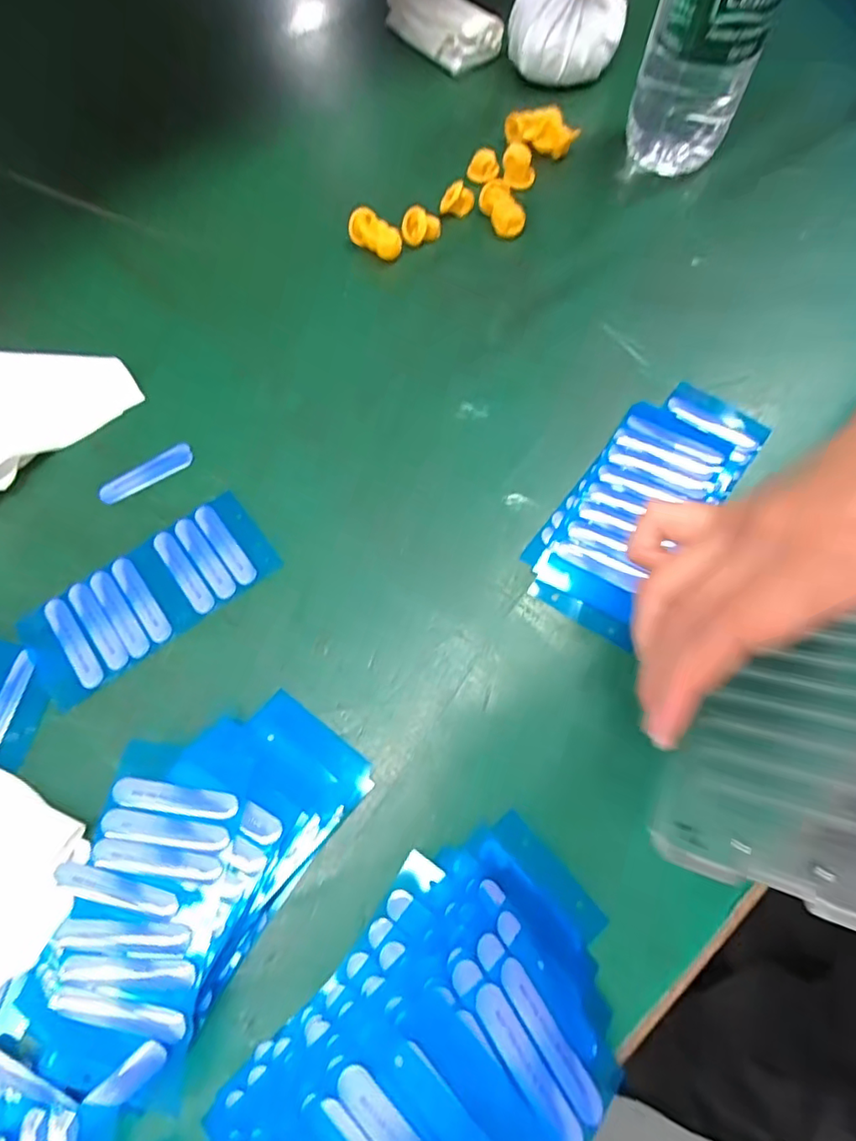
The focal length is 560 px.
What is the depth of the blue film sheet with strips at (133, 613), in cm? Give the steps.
Edge pixels: (38, 674), (259, 528)
True span: about 13.1 cm
Apparent span = sqrt((259 - 38)^2 + (674 - 528)^2) = 265 px
Depth = focal length * true span / apparent span = 560 * 13.1 / 265 = 27.7 cm
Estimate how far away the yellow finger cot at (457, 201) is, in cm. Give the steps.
Edge pixels: (458, 180), (458, 218)
True span: about 2.6 cm
Apparent span = 218 - 180 = 38 px
Depth = focal length * true span / apparent span = 560 * 2.6 / 38 = 38.3 cm
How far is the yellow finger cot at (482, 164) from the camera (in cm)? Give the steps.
Edge pixels: (482, 147), (482, 185)
True span: about 2.5 cm
Apparent span = 185 - 147 = 38 px
Depth = focal length * true span / apparent span = 560 * 2.5 / 38 = 36.8 cm
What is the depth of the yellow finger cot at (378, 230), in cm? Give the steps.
Edge pixels: (349, 218), (402, 251)
True span: about 4.0 cm
Apparent span = sqrt((402 - 349)^2 + (251 - 218)^2) = 62 px
Depth = focal length * true span / apparent span = 560 * 4.0 / 62 = 36.1 cm
